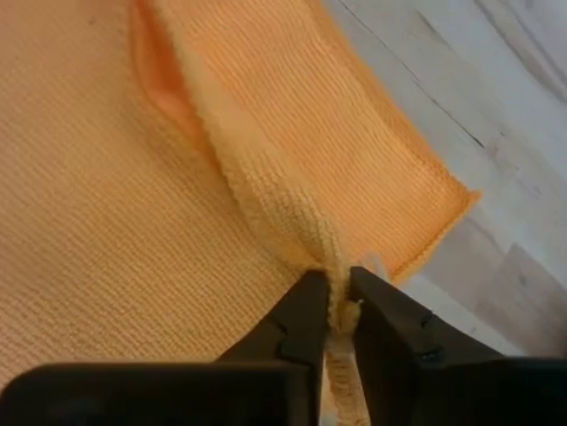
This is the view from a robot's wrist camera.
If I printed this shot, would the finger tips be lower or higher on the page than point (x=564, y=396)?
higher
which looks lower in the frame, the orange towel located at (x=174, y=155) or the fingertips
the fingertips
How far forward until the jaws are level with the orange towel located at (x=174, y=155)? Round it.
0.03 m
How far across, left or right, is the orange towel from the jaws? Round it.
left 0.05 m
